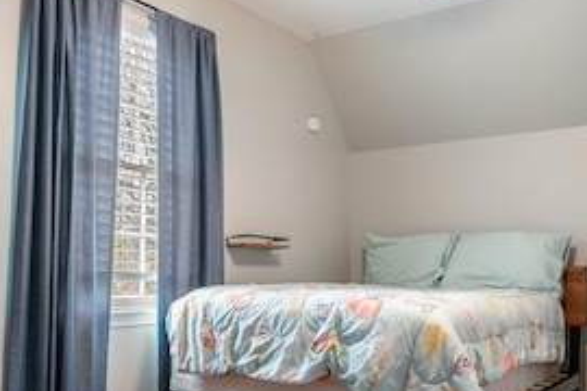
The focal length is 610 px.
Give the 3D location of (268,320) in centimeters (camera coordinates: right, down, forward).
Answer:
(-10, 51, 243)

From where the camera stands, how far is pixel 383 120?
4552 millimetres

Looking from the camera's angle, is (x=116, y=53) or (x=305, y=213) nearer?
(x=116, y=53)

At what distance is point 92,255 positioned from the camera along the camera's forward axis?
2.63 m

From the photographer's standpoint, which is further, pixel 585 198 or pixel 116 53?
pixel 585 198

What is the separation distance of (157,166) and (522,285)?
2.13m

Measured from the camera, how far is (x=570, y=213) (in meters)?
3.87

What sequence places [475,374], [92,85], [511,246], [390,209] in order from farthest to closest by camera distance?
[390,209] > [511,246] > [92,85] > [475,374]

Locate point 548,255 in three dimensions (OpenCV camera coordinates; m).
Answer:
(1.46, 0.36, 3.56)

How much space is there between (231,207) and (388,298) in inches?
59.5

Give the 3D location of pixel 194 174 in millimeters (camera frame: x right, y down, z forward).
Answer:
(-521, -90, 3246)

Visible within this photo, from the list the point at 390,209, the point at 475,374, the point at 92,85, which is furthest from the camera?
the point at 390,209

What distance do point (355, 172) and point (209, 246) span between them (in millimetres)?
1861

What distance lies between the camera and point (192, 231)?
319 centimetres

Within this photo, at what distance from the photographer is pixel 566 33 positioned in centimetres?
367

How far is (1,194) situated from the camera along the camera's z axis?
2.41 meters

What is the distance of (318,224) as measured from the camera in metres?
4.37

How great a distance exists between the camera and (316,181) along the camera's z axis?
4399 mm

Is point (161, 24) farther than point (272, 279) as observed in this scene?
No

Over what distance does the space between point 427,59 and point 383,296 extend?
2181 mm

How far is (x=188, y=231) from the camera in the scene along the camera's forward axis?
314 cm

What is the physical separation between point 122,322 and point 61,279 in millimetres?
488

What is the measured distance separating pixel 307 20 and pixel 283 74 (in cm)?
35
